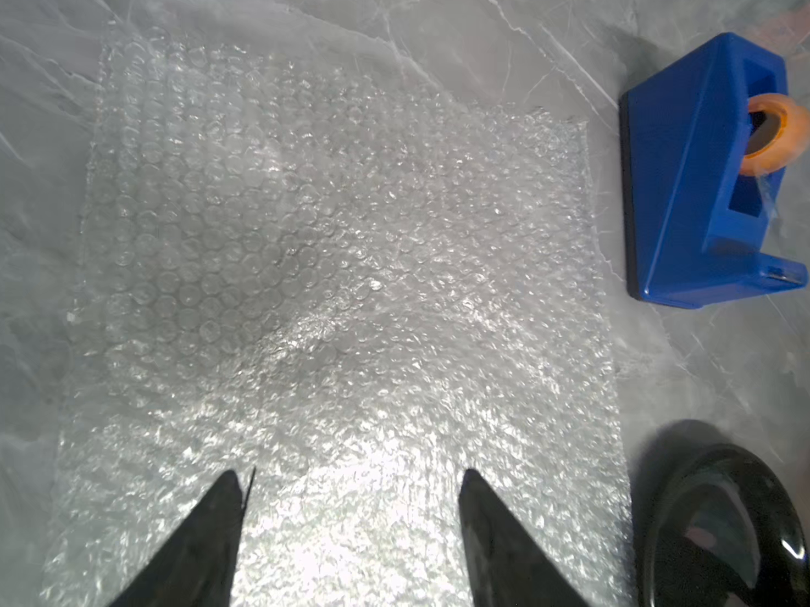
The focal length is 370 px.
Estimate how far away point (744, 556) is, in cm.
25.5
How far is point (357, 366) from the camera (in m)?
0.189
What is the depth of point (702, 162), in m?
0.230
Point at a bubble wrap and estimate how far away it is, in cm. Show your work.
Location: (339, 324)
Edge pixels: (70, 318), (603, 316)
Apparent size = √((603 - 70)² + (318 - 316)²) = 533 px
True size ≈ 29.9 cm
Distance = focal length × true size / apparent size = 370 × 29.9 / 533 = 20.8 cm
